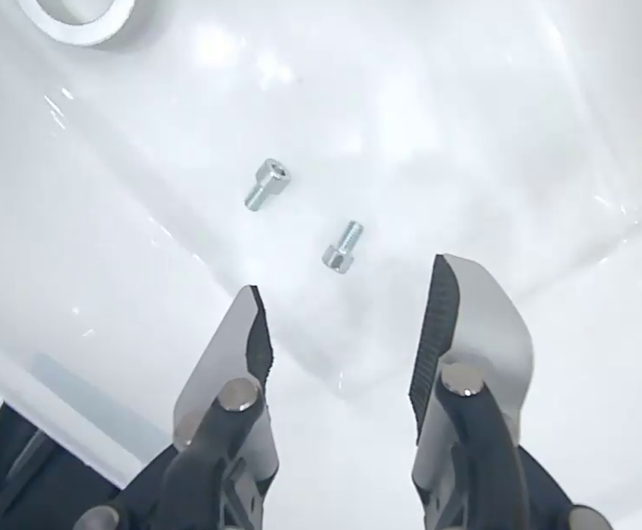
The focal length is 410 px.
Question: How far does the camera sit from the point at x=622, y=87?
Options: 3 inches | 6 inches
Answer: 6 inches

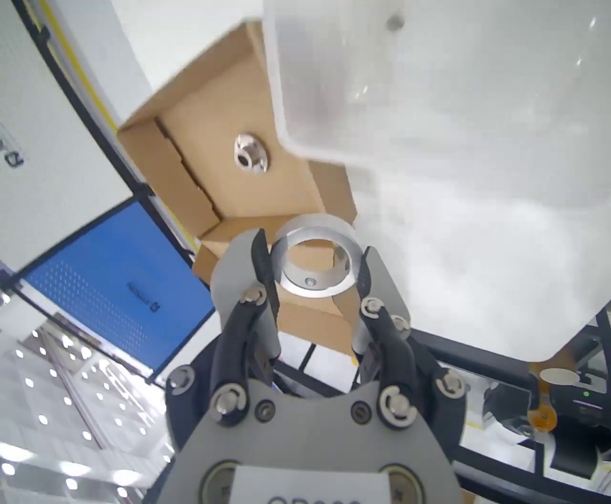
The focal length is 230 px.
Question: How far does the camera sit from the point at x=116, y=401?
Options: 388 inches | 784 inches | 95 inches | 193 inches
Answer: 95 inches

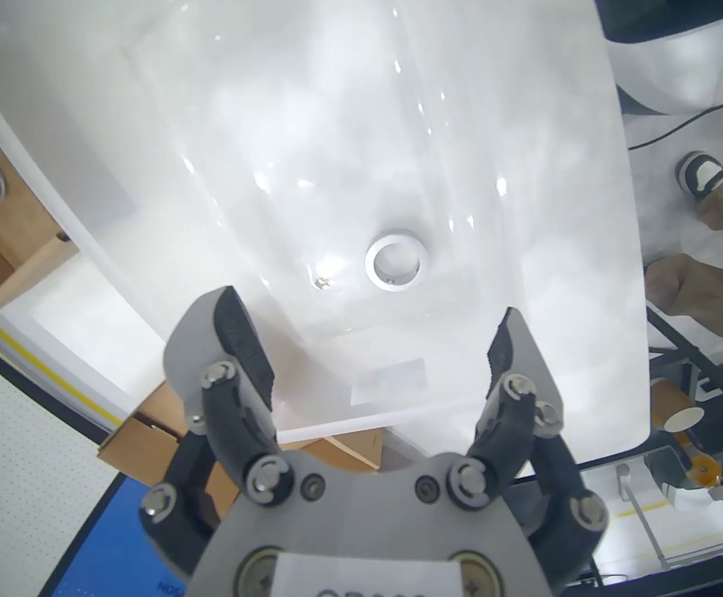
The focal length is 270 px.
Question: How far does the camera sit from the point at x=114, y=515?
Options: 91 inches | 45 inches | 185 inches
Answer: 45 inches

